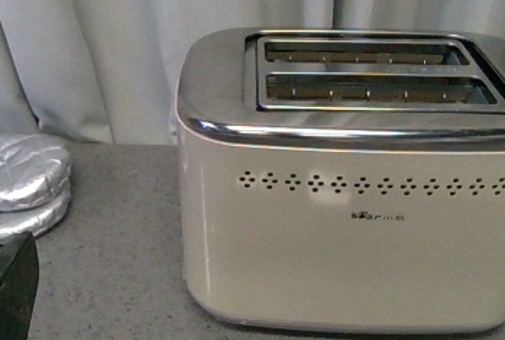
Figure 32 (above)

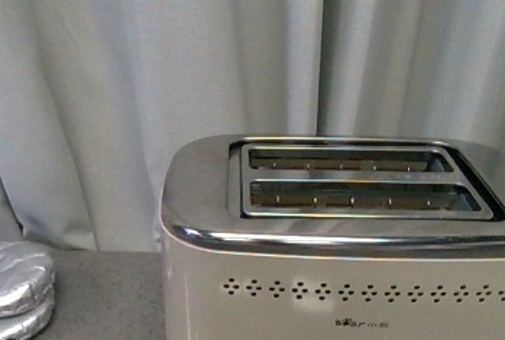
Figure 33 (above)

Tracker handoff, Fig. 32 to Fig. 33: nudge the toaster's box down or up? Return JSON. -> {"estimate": "down"}
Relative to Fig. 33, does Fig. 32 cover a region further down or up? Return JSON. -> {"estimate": "down"}
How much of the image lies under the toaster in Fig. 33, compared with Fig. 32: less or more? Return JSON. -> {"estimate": "less"}
